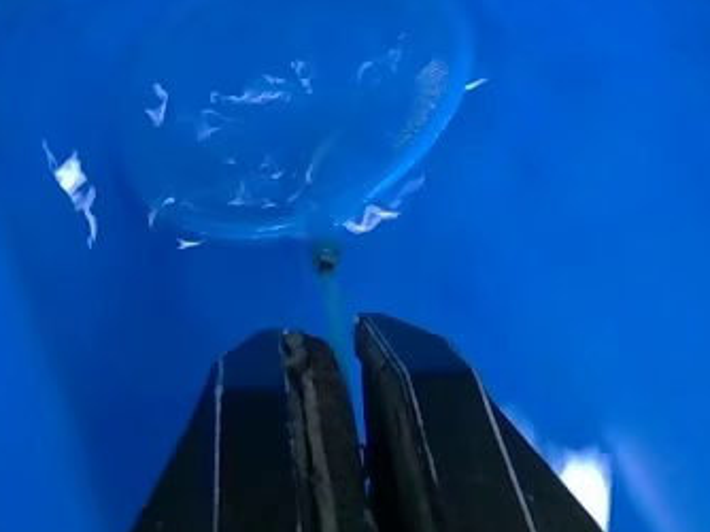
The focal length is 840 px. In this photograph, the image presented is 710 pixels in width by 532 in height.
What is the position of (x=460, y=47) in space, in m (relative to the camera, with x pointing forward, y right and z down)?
(0.161, 0.020, -0.041)

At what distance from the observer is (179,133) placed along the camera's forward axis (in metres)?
0.151

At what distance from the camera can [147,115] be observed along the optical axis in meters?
0.153

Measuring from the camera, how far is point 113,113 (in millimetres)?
153

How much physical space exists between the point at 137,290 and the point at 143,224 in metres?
0.012

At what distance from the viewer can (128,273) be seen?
0.466 feet

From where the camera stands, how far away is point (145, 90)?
0.155 metres

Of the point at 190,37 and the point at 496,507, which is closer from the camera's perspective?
the point at 496,507

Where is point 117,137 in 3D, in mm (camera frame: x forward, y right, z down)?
(151, -44, -24)

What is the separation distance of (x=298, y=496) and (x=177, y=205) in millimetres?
93

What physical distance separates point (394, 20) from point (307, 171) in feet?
0.120

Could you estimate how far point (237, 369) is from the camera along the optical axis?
0.076 metres

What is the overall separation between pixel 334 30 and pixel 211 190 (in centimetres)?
3.9

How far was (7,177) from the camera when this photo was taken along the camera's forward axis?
0.147 meters

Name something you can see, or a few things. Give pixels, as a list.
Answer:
- net [300,122]

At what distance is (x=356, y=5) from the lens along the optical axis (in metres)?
0.162
